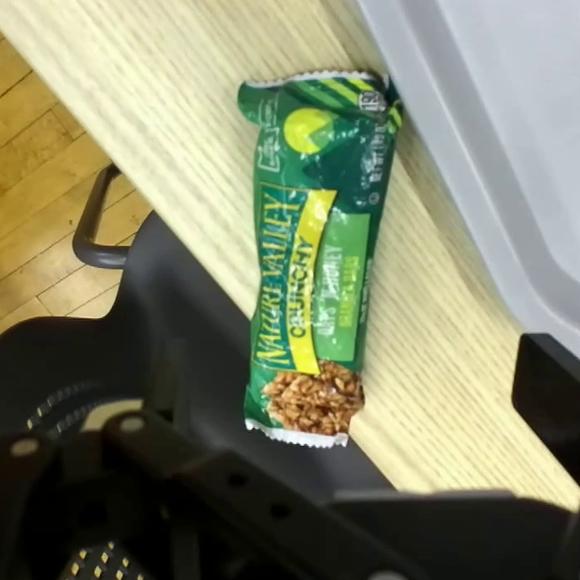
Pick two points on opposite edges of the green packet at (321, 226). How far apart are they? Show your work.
True size ≈ 13.0 cm
Edges: (318, 72), (327, 446)
Apparent size = √((327 - 318)² + (446 - 72)²) = 374 px
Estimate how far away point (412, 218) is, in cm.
20.8
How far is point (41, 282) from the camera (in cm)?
109.1
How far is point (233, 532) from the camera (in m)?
0.084
